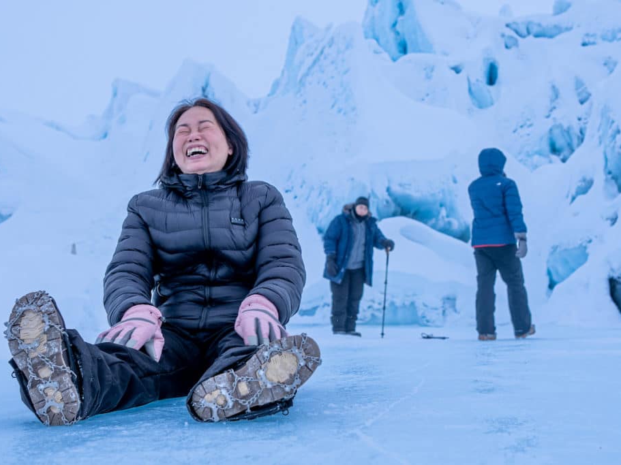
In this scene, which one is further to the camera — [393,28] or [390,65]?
[393,28]

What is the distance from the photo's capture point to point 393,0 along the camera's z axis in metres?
23.2

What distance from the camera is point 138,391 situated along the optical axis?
120cm

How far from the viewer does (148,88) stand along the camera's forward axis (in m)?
20.8

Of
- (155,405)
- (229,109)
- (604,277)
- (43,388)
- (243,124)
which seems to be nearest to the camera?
(43,388)

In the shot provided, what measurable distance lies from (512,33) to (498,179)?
886 inches

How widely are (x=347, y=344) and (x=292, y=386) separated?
2.62 metres

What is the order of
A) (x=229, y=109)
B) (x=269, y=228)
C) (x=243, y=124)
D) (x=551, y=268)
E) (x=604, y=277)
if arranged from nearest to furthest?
1. (x=269, y=228)
2. (x=604, y=277)
3. (x=551, y=268)
4. (x=243, y=124)
5. (x=229, y=109)

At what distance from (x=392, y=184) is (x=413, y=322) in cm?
210

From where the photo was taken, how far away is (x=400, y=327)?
257 inches

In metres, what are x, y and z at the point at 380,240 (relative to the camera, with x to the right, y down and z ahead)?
(0.63, 0.07, 4.76)

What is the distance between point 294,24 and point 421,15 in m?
9.76

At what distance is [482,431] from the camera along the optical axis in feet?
3.21

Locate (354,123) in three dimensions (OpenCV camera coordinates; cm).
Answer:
(70, -174, 850)

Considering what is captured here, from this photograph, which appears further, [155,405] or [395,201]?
[395,201]

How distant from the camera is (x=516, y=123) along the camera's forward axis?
1911cm

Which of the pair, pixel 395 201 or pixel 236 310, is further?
pixel 395 201

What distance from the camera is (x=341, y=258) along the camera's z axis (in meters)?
4.66

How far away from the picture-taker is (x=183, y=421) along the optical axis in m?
1.08

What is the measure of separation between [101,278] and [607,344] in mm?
5188

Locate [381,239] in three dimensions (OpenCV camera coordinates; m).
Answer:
(0.64, 0.07, 4.76)

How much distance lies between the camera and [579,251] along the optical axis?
23.6 ft

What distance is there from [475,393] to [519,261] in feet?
8.31
